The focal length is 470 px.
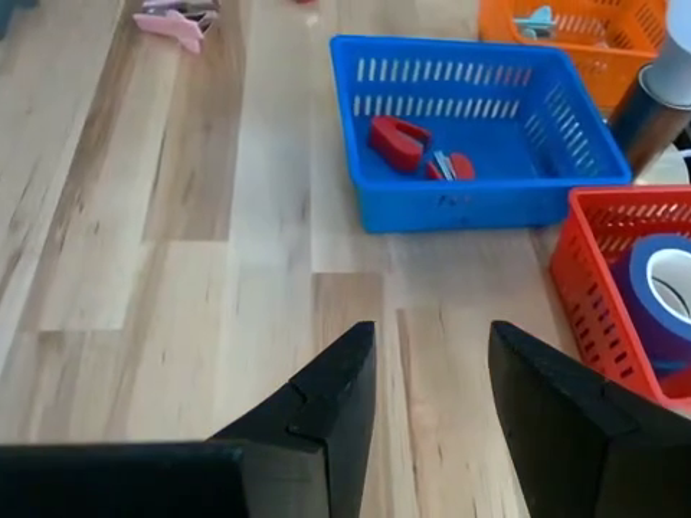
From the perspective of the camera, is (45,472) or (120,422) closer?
(45,472)

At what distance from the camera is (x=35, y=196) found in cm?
26.4

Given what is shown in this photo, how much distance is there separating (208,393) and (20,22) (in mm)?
289

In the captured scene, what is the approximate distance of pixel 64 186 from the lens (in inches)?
10.58

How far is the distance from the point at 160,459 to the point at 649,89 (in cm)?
29.4

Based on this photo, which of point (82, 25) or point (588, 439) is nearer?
point (588, 439)

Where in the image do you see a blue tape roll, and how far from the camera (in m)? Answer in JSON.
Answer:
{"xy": [681, 294], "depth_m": 0.225}

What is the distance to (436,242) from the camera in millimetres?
272

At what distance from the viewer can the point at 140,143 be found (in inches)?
11.39

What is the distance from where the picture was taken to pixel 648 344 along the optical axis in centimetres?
20.8

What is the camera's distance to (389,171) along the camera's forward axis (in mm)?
292

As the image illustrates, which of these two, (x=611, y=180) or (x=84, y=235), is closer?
(x=611, y=180)

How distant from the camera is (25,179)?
26.9 cm

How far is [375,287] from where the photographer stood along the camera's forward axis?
9.99 inches

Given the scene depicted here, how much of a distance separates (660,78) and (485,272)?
14.1 cm

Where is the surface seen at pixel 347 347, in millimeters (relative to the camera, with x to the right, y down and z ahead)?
(1, 17, 91)

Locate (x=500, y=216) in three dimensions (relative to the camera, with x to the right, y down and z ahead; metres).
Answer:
(0.089, -0.024, 0.260)
